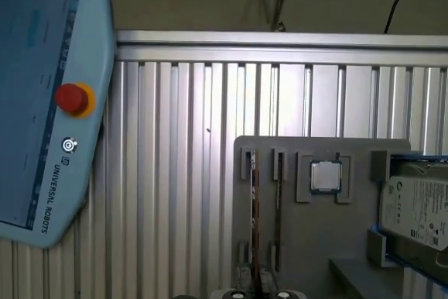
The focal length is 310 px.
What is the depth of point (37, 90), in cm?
33.1
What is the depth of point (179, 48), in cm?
36.3
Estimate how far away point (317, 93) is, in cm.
35.7
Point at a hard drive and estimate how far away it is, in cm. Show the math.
Location: (429, 197)
Edge pixels: (428, 158), (428, 276)
Size in the image = 276 − 158 = 118 px
Real size ≈ 10.3 cm
Distance from the camera = focal length × real size ÷ size in the image = 310 × 10.3 ÷ 118 = 27.1 cm
